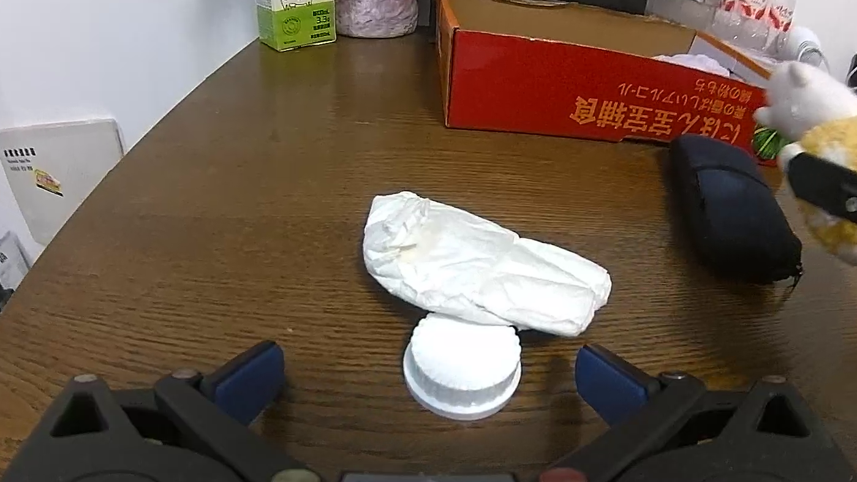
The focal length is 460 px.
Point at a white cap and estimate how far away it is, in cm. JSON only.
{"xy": [462, 373], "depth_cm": 14.0}
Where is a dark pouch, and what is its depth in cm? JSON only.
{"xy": [732, 212], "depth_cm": 20.6}
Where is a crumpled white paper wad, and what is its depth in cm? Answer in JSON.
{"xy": [482, 265], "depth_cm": 17.1}
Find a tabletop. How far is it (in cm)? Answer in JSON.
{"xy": [200, 207], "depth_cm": 22.7}
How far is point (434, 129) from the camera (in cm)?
31.1
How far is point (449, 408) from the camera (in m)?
0.141
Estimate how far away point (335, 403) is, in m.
0.146
